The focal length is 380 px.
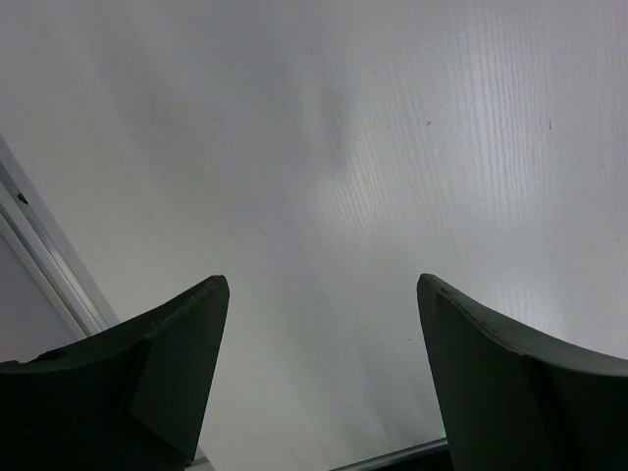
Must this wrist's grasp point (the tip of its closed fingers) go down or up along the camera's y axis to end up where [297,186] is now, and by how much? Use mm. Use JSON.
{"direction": "up", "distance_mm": 53}

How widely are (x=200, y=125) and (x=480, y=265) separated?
0.232 meters

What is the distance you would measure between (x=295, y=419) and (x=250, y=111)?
0.273 meters

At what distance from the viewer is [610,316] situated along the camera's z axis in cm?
33.1

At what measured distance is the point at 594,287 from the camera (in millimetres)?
318

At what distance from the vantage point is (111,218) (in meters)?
0.269

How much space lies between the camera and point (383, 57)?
0.239 m

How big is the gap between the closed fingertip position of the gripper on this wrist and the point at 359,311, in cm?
17.1

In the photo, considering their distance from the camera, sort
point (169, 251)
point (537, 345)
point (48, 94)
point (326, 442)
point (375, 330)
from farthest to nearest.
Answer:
point (326, 442) → point (375, 330) → point (169, 251) → point (48, 94) → point (537, 345)

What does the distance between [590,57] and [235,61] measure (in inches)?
8.97

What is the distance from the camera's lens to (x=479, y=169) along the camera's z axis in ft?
0.890

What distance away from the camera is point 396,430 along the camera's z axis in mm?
367

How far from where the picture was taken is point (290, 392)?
34.0 centimetres

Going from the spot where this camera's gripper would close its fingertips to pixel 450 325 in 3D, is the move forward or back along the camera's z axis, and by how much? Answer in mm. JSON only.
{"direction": "back", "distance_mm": 40}

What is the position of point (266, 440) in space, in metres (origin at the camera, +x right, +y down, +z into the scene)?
(-0.050, 0.194, 0.361)

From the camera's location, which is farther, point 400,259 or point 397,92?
point 400,259

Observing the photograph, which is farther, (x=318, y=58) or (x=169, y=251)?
(x=169, y=251)

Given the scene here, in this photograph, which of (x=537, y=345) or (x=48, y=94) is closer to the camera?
(x=537, y=345)

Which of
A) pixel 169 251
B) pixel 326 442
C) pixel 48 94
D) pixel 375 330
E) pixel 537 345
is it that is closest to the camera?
pixel 537 345

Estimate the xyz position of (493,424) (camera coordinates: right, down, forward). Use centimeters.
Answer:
(3.8, 4.1, 8.2)

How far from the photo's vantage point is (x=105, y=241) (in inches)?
10.85

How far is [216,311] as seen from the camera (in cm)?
13.3

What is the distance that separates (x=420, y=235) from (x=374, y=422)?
0.634 feet

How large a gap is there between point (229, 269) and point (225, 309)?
0.491 ft

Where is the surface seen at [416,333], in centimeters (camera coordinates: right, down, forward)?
(8.3, 8.2, 32.4)

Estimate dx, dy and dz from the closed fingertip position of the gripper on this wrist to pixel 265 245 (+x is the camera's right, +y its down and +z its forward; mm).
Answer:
(-41, -12, 135)

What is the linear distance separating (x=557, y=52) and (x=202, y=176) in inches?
9.69
